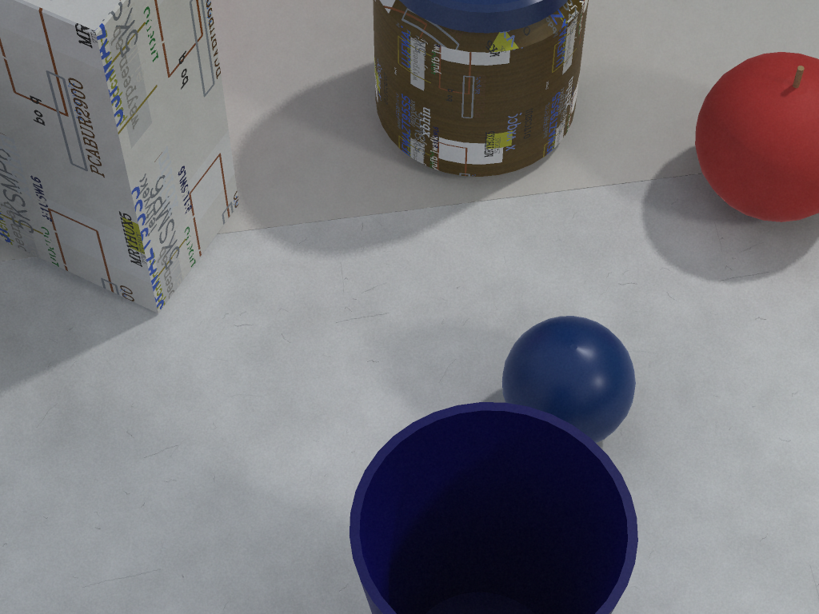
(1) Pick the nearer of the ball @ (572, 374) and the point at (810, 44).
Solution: The ball @ (572, 374).
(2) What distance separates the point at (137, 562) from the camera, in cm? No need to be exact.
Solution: ~62 centimetres.
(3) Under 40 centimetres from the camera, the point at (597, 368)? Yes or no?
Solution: No.
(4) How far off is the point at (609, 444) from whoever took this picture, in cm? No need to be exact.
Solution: ~65 centimetres.
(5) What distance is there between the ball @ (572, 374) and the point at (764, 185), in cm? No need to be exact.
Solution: ~12 centimetres.
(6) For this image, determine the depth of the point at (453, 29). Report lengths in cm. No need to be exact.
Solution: ~65 centimetres.
